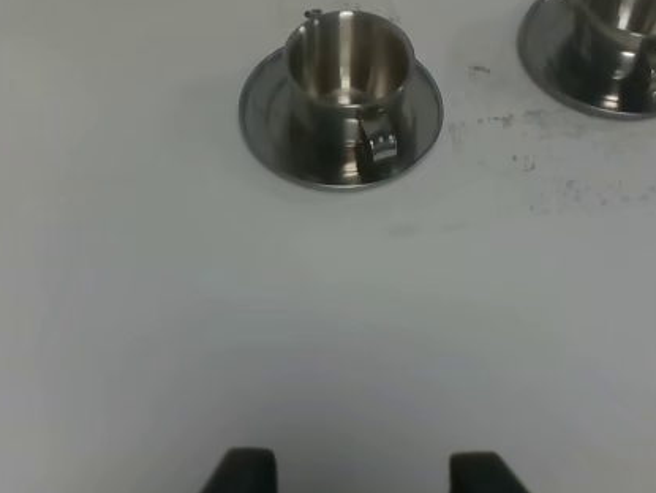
Operator: What is the distance between the camera and the spot at pixel (337, 372)?
Robot: Seen from the camera, the spot at pixel (337, 372) lies at a depth of 38.8 cm.
Operator: Can you measure the spot at pixel (64, 489) to the spot at pixel (127, 244)?
Robot: Measured point to point, the spot at pixel (64, 489) and the spot at pixel (127, 244) are 11.1 cm apart.
Operator: Quick one: depth of the spot at pixel (127, 244)?
Robot: Relative to the camera, the spot at pixel (127, 244) sits at a depth of 42.3 cm.
Operator: depth from camera for the spot at pixel (22, 288)
Robot: As far as I can tell, the spot at pixel (22, 288) is 40.9 cm from the camera.
Operator: Compute the norm of the vector from the spot at pixel (648, 433) to the spot at pixel (337, 372).
Robot: Measured point to point, the spot at pixel (648, 433) and the spot at pixel (337, 372) are 12.4 cm apart.
Operator: Estimate the true distance between the spot at pixel (416, 457) and the spot at pixel (22, 288).
Robot: In the real scene, the spot at pixel (416, 457) and the spot at pixel (22, 288) are separated by 18.0 cm, point to point.
